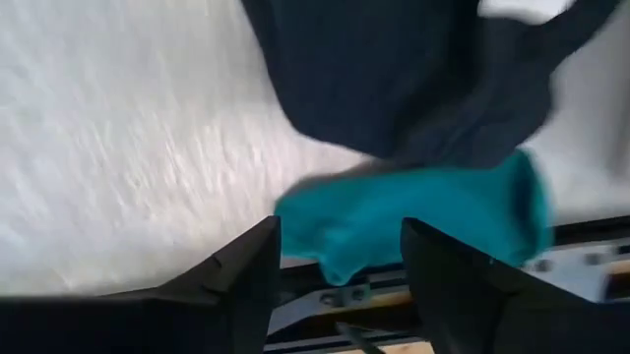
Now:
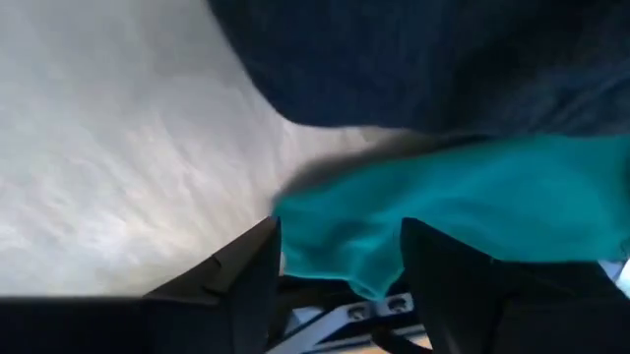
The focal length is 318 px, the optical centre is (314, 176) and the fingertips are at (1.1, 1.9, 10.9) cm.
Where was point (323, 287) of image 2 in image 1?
[300, 272]
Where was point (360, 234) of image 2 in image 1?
[334, 231]
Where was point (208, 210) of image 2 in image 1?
[233, 203]
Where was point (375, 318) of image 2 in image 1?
[341, 305]
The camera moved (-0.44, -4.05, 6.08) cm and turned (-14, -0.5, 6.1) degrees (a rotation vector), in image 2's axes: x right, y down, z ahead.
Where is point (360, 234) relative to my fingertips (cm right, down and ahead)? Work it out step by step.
Match in image 1: (334, 231)
Lens distortion: small
Corrected for the turn = (334, 231) rotated by (14, 0.5, -6.1) degrees = (338, 150)
Disparity in y = 150 - 234 = -84 px
Pixels from centre = 150 - 176 = -26 px
Depth = (focal length · move down - pixels from centre · move ahead) / disparity = (318 · (-4.05) - (-26) · 6.08) / (-84) = (-1287.9 - (-158.08)) / (-84) = -1129.82 / (-84) = 13.5 cm
Right of the camera = (x - centre x) · depth / focal length = (360 - 314) · 13.5 / 318 = 2.0 cm
Down from the camera = (y - centre y) · depth / focal length = (234 - 176) · 13.5 / 318 = 2.5 cm
From the fingertips = (right, down, depth) - fingertips = (2.0, 2.5, 13.5) - (1.1, 1.9, 10.9) = (0.9, 0.6, 2.6) cm
Between the fingers? no
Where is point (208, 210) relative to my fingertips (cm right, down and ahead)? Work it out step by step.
Match in image 1: (233, 203)
Lens distortion: small
Corrected for the turn = (233, 203) rotated by (14, 0.5, -6.1) degrees = (235, 133)
Disparity in y = 133 - 210 = -77 px
Pixels from centre = 133 - 176 = -43 px
Depth = (focal length · move down - pixels from centre · move ahead) / disparity = (318 · (-4.05) - (-43) · 6.08) / (-77) = (-1287.9 - (-261.44)) / (-77) = -1026.46 / (-77) = 13.3 cm
Right of the camera = (x - centre x) · depth / focal length = (208 - 314) · 13.3 / 318 = -4.4 cm
Down from the camera = (y - centre y) · depth / focal length = (210 - 176) · 13.3 / 318 = 1.4 cm
From the fingertips = (right, down, depth) - fingertips = (-4.4, 1.4, 13.3) - (1.1, 1.9, 10.9) = (-5.5, -0.5, 2.4) cm
Between the fingers? no
